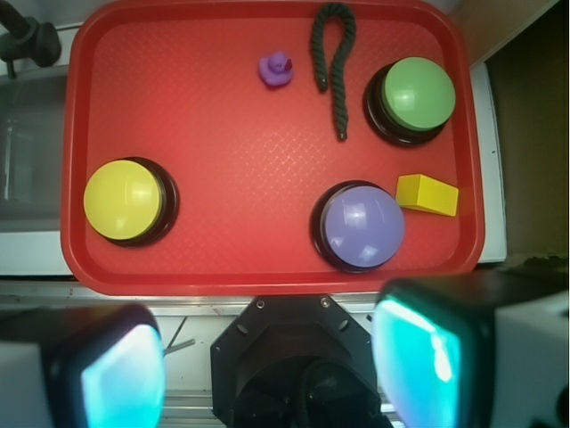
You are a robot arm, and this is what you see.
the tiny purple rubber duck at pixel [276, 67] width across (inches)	1.3
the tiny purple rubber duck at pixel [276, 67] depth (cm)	28.7
